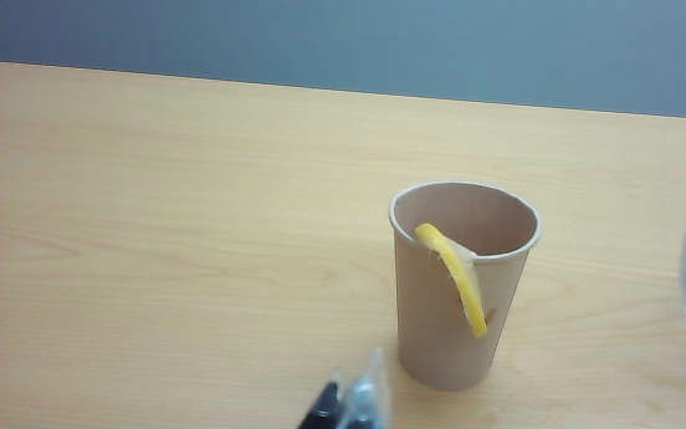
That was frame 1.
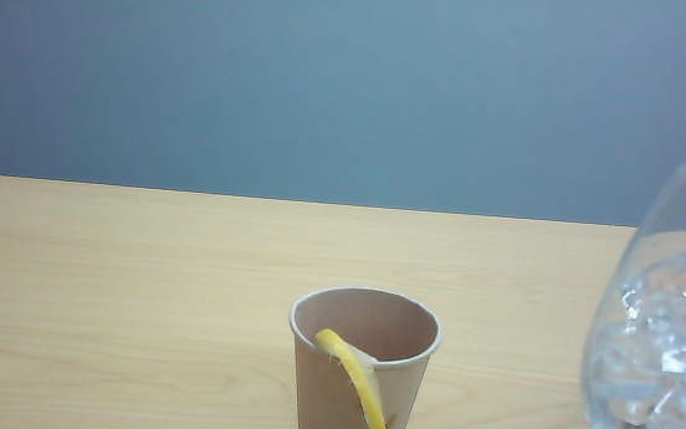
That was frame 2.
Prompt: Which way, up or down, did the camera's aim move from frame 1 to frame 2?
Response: up

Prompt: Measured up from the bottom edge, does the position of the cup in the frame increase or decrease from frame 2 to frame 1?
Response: increase

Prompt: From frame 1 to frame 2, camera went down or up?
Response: up

